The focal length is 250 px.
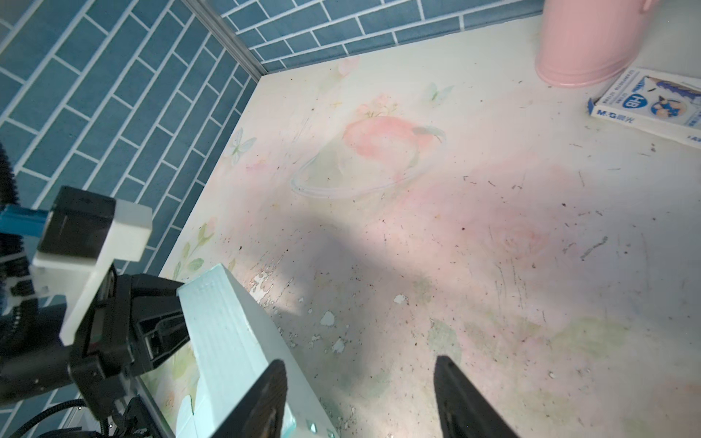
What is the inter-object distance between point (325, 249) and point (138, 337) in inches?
8.76

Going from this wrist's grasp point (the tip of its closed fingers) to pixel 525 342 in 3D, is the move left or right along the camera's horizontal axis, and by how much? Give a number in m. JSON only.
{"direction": "right", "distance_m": 0.155}

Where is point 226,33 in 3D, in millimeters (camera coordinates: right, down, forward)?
(-333, -468, 632)

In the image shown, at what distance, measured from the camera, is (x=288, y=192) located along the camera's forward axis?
459mm

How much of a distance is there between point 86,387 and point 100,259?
3.15 inches

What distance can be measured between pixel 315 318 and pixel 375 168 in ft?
0.73

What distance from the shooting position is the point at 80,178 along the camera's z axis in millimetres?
489

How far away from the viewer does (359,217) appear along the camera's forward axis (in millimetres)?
363

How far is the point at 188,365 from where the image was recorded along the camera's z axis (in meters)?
0.42

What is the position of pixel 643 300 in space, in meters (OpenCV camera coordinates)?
(0.233, 0.053, 0.199)

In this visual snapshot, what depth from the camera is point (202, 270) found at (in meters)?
0.50

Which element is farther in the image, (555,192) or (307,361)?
(307,361)

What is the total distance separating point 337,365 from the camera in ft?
0.98

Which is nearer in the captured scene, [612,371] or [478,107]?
[612,371]

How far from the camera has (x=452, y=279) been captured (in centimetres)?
27.3

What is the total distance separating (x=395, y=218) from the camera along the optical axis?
1.093 ft

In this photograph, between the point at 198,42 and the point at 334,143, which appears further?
the point at 198,42

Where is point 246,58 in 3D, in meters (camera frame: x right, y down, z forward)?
(-0.302, -0.442, 0.681)

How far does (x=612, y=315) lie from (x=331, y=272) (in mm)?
288

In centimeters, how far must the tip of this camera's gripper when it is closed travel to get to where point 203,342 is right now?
14.1

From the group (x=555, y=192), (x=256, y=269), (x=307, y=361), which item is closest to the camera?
(x=555, y=192)

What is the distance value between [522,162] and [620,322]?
6.51 inches

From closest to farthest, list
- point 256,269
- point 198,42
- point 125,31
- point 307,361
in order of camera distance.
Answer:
point 307,361 → point 256,269 → point 125,31 → point 198,42

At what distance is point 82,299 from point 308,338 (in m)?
0.23

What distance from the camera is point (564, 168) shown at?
10.23 inches

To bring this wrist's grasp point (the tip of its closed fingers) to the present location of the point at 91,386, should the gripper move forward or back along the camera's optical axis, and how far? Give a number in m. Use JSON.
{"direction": "forward", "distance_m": 0.068}

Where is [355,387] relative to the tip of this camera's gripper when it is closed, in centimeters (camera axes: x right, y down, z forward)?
(-0.1, 11.8, 18.7)
